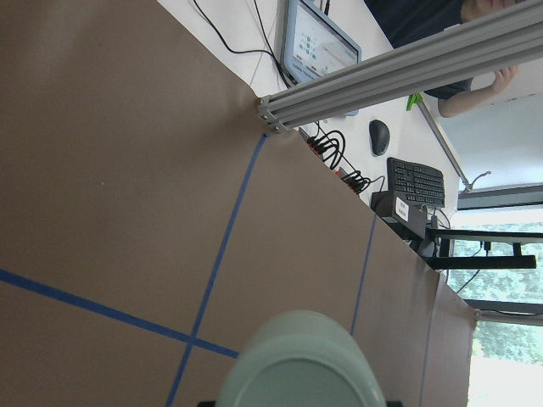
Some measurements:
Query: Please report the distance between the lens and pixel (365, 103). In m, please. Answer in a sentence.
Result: The range from the camera to pixel (365, 103) is 0.571 m.
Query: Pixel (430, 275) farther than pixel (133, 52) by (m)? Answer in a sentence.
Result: From the viewpoint, pixel (430, 275) is farther than pixel (133, 52) by approximately 0.626 m.
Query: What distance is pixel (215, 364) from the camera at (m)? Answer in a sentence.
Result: The camera is separated from pixel (215, 364) by 0.558 m.
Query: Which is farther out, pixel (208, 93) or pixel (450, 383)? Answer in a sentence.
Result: Of pixel (208, 93) and pixel (450, 383), the one sitting further away is pixel (450, 383).
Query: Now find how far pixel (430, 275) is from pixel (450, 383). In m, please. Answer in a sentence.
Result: A string stretched from pixel (450, 383) to pixel (430, 275) would measure 0.347 m.
